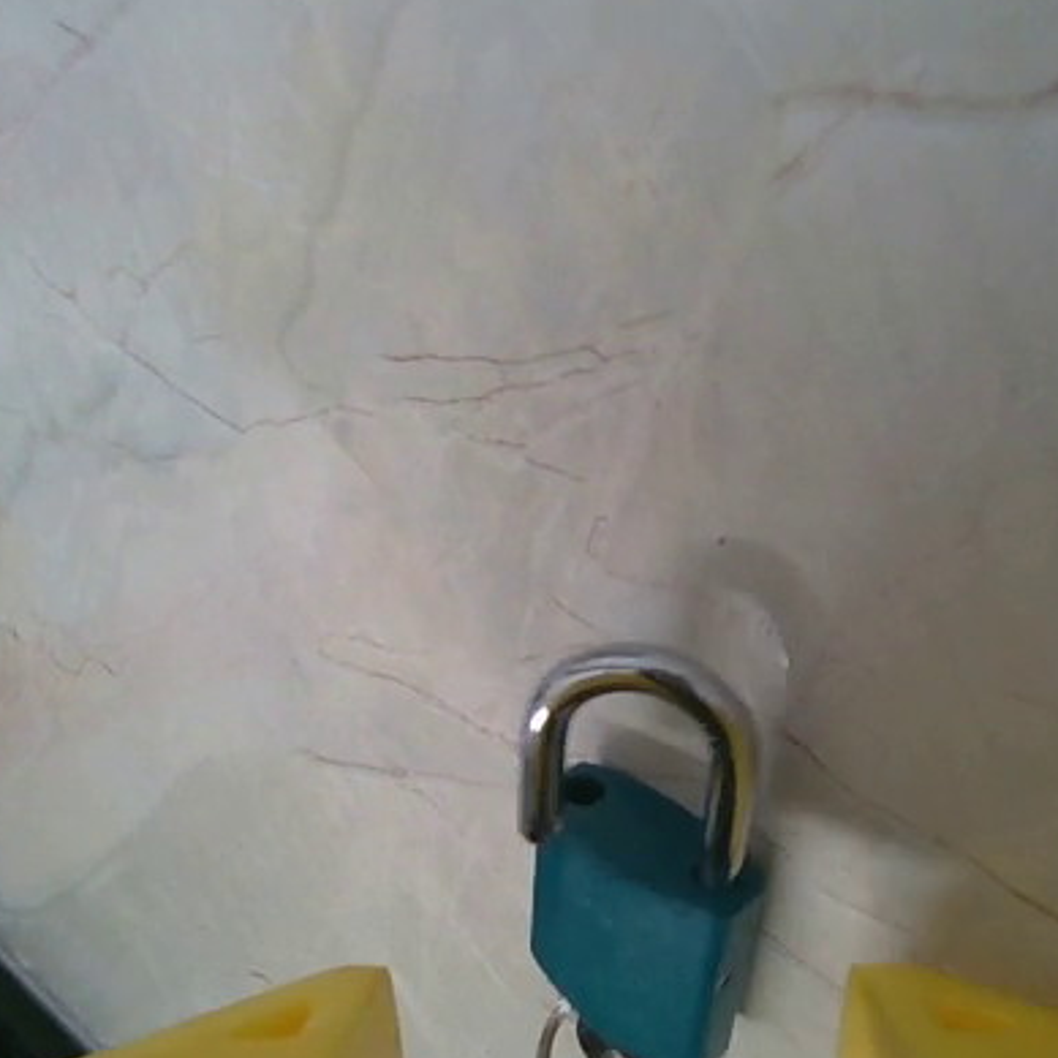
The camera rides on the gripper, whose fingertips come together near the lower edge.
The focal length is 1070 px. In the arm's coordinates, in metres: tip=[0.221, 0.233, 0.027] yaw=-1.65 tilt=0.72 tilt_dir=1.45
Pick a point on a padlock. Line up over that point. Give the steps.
Padlock: at (648, 920)
Where the gripper would land: (679, 966)
Error right in the image ≈ -0.004 m
Error up in the image ≈ 0.004 m
Image right, in the arm's axes = (cos(yaw), sin(yaw)) = (cos(-1.65), sin(-1.65)) = (-0.079, -0.997)
Image up, in the arm's axes = (-sin(yaw), cos(yaw)) = (0.997, -0.079)
Move = error right * image right + error up * image up = -0.004 * (-0.079, -0.997) + 0.004 * (0.997, -0.079) = (0.004, 0.004) m
Target = tip + move = (0.221, 0.233) + (0.004, 0.004) = (0.225, 0.237) m
Distance to move = sqrt(0.004^2 + 0.004^2) = 0.006 m
Lined up already (within 0.02 m)? 0.006 < 0.02, so yes
